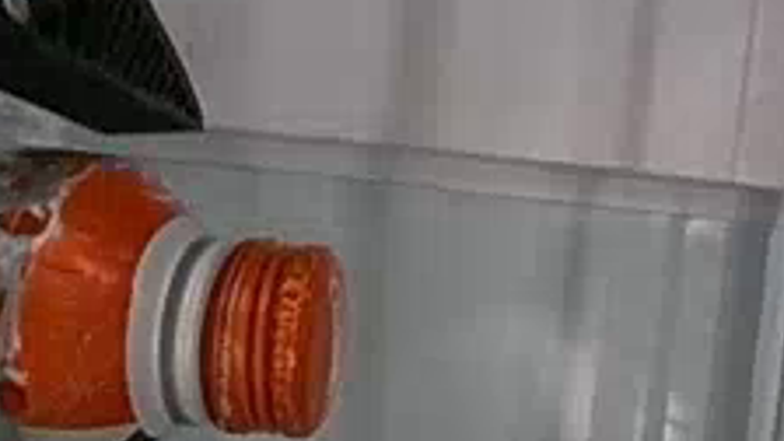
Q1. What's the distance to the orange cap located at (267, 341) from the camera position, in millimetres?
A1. Its depth is about 135 mm.

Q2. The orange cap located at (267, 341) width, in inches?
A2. Probably around 0.9 in.

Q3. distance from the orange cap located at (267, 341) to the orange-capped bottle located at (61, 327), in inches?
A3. Close to 1.3 in.

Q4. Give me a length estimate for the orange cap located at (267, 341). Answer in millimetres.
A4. It's about 35 mm long.

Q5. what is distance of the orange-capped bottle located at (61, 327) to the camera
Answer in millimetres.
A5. Estimated at 125 mm.

